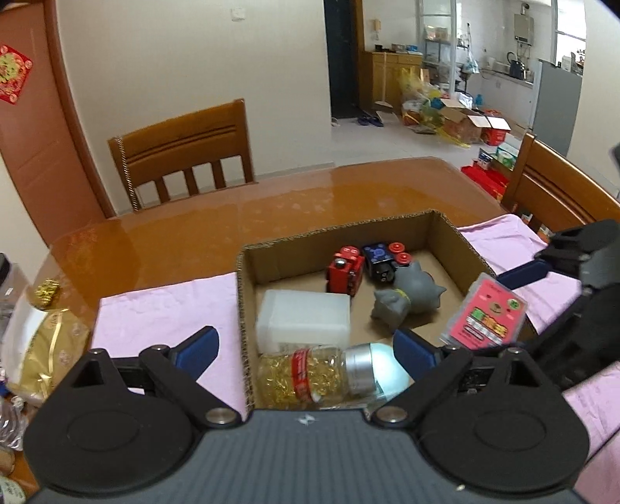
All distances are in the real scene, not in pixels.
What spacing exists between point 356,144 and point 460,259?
2.59 metres

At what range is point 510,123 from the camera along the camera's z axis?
10.150 feet

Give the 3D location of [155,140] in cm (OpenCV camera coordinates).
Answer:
(-40.7, -29.8, 65.1)

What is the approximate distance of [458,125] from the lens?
2581 mm

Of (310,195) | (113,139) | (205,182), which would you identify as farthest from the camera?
(205,182)

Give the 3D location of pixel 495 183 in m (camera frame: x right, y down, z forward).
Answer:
(1.095, -0.413, 1.425)

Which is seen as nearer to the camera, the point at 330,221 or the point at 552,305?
the point at 552,305

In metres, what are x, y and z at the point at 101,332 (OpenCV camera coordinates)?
(-0.282, 0.107, 0.307)

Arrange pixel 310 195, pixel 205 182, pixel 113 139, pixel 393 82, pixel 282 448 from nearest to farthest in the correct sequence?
pixel 282 448
pixel 310 195
pixel 113 139
pixel 205 182
pixel 393 82

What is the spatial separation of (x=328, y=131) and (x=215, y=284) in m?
1.92

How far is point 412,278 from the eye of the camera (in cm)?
28.5

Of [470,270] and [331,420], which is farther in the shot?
[470,270]

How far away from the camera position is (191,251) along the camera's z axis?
1.382 ft

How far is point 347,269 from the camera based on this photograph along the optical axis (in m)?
0.29

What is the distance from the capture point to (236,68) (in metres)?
1.55

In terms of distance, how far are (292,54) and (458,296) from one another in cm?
187.3

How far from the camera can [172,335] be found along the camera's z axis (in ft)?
1.01

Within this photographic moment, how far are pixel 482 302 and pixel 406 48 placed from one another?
407.3cm

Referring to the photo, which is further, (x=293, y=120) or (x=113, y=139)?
(x=293, y=120)

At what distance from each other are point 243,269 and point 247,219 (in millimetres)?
194

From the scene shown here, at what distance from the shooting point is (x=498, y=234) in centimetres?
40.3

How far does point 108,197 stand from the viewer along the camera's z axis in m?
1.83

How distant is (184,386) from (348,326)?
0.19m
